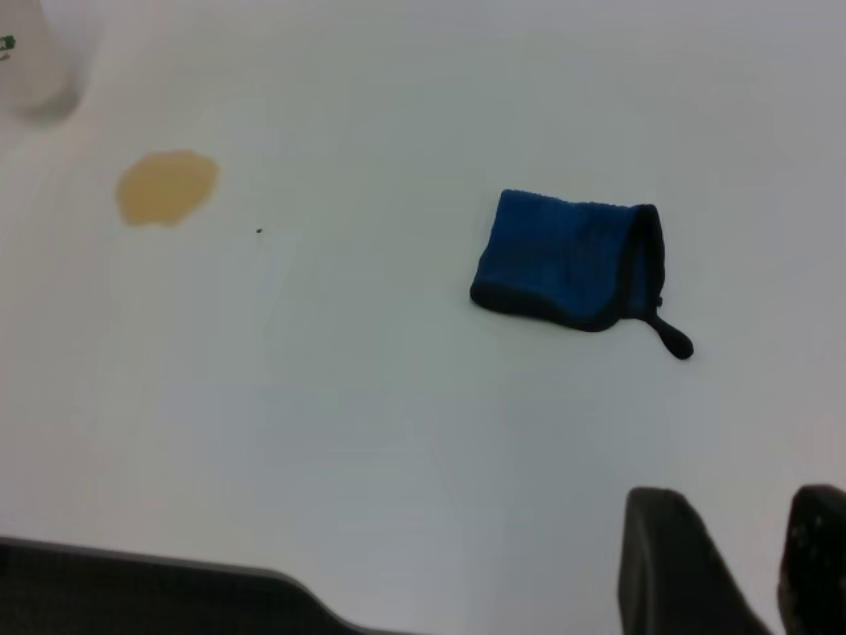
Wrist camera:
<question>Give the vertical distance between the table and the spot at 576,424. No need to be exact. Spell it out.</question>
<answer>Zero centimetres</answer>
